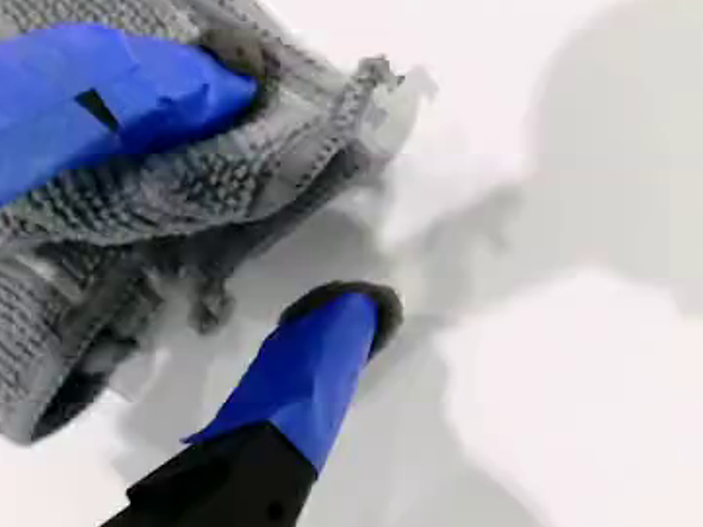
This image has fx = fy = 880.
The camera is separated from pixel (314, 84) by 0.14 metres.
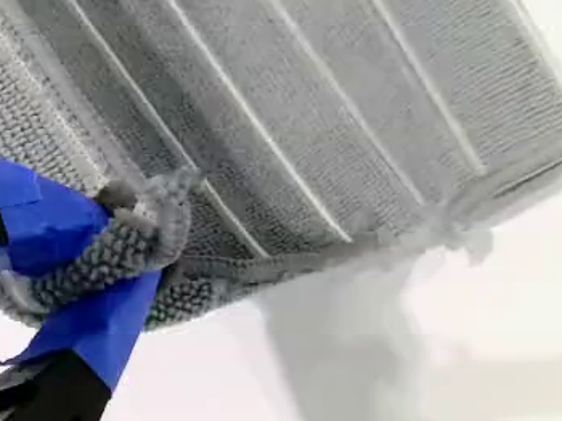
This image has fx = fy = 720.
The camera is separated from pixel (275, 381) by 0.21 metres.
